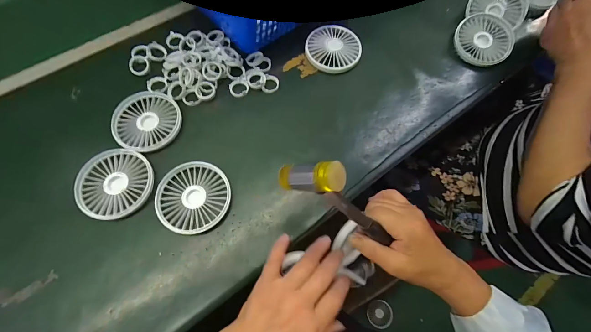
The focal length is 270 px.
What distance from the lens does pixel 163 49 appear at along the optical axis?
40.3cm

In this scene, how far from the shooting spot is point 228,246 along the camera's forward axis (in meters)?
0.318

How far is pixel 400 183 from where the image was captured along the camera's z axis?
1.787ft

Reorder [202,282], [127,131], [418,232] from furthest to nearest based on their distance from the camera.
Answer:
1. [127,131]
2. [202,282]
3. [418,232]

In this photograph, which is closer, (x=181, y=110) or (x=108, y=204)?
(x=108, y=204)

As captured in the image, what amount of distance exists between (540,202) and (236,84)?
1.431ft

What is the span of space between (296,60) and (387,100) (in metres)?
0.151

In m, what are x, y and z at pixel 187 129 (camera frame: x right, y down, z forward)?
(-0.148, -0.050, 0.371)

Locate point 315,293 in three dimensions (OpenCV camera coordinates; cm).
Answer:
(2.0, 12.8, 27.2)

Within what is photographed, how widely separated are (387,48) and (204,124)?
1.005 ft

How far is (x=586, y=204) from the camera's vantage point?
12.08 inches

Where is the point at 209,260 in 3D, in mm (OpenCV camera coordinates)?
(-100, 109, 314)

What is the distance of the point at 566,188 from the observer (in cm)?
32.4

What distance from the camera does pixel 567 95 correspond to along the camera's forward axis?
33.2 cm

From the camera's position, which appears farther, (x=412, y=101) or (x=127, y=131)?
(x=412, y=101)

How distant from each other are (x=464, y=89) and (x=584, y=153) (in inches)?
6.21

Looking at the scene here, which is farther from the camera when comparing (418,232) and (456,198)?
(456,198)

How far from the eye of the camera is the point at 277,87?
1.278 feet

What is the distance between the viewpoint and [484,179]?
1.639 feet

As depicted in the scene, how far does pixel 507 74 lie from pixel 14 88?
0.709 m

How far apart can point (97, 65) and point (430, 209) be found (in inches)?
24.45

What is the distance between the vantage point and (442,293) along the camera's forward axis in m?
0.282

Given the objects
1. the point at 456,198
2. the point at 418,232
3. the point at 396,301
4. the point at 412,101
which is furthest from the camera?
the point at 396,301
